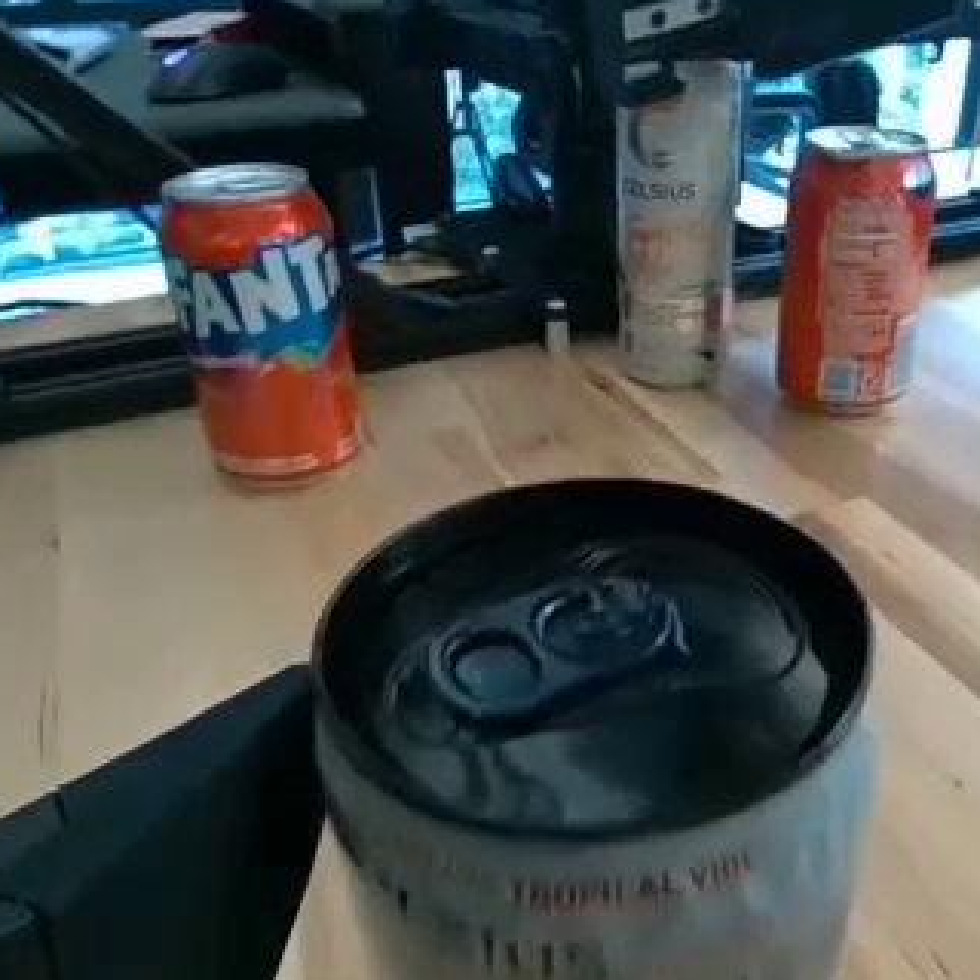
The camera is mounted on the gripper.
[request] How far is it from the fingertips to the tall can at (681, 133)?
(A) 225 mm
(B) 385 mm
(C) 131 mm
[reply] B
